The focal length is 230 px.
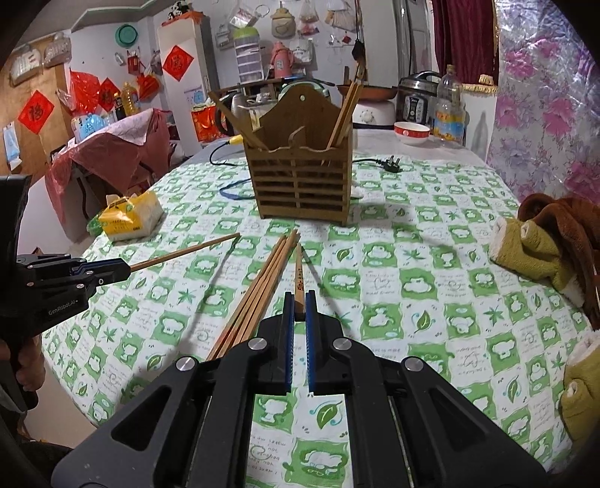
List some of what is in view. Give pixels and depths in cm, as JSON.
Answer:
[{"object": "bottle", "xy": [450, 112], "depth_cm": 54.0}, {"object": "bowl", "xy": [411, 132], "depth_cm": 58.0}]

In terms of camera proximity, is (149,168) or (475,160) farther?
(149,168)

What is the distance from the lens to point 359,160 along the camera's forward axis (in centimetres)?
49.1

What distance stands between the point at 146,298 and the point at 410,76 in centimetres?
112.9

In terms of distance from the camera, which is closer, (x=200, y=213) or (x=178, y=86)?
(x=200, y=213)

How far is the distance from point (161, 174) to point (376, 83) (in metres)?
2.205

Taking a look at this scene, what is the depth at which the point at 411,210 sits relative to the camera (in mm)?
340

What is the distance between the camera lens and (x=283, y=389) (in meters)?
0.064

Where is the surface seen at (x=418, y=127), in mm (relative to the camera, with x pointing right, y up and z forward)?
(391, 372, 628)

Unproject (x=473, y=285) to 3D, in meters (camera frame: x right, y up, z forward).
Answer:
(0.208, -0.054, 0.216)

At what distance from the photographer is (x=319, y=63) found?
1.823 m

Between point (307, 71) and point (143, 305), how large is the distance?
240.8cm

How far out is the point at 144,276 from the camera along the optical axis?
0.951 ft

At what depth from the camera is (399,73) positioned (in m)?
1.592

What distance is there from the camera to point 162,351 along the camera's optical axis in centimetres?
19.8

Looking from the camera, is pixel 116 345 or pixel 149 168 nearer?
pixel 116 345

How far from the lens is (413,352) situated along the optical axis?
0.582 feet

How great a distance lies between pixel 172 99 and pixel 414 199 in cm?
272.7
